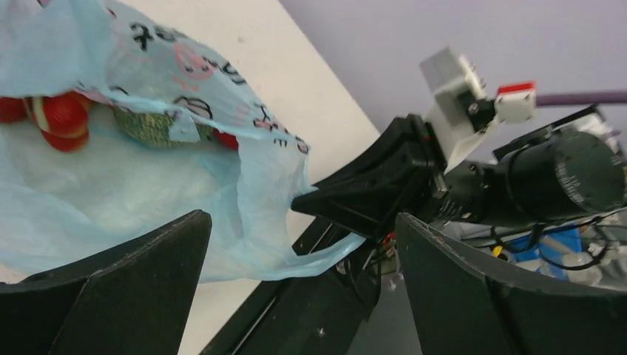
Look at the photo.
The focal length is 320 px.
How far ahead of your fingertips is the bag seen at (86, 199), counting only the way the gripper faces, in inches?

~4 in

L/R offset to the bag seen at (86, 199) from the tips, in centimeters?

left 23 cm

